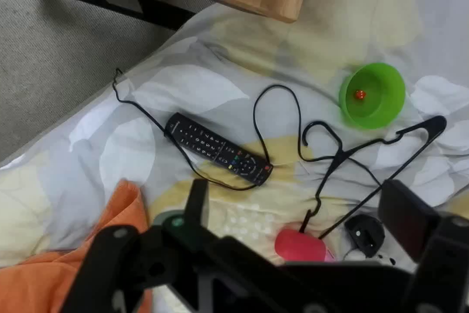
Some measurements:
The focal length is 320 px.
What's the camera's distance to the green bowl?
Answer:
0.617 meters or so.
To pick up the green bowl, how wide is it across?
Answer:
Approximately 0.123 meters.
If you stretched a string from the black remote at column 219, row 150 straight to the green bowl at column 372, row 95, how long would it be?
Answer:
Roughly 0.316 meters.
